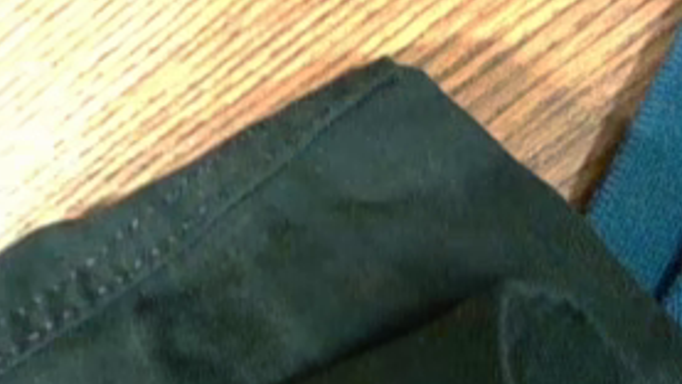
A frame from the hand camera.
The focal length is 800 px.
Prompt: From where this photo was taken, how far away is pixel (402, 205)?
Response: 124mm

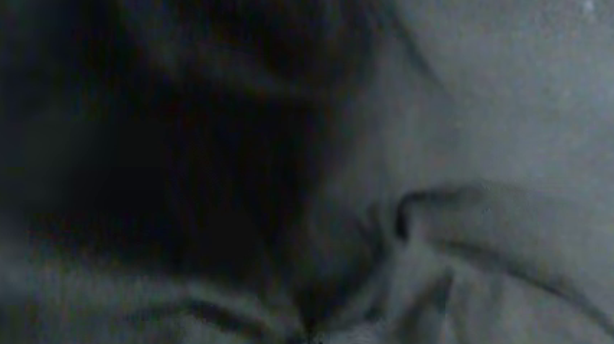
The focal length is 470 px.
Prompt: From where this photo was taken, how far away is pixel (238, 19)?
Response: 168mm

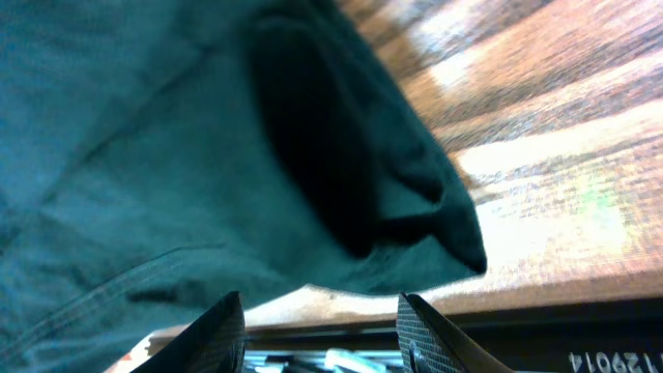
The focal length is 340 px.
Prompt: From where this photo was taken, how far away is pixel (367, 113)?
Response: 82mm

